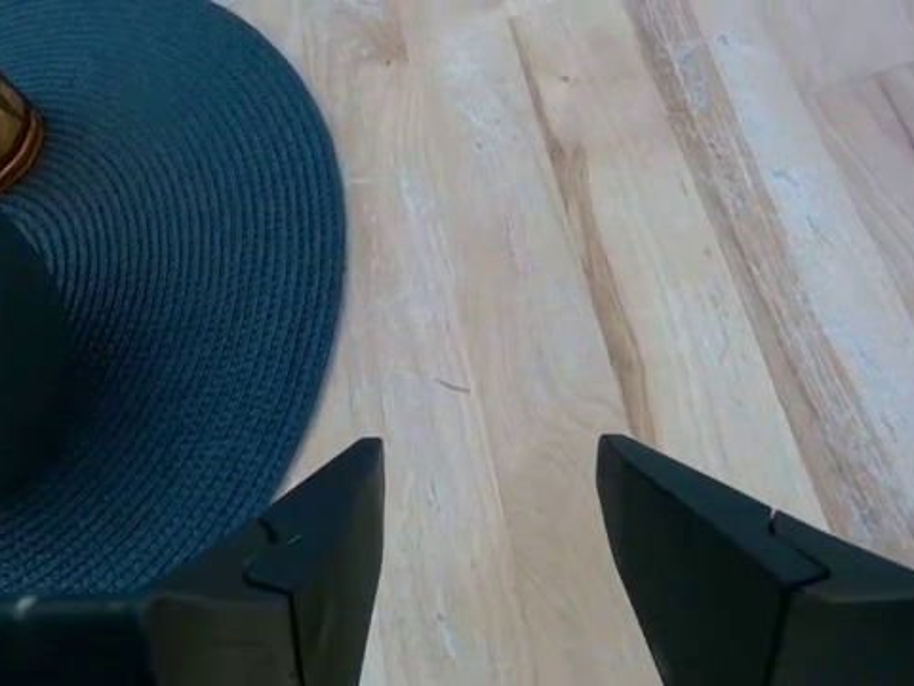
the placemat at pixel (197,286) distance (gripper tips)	7.1 in
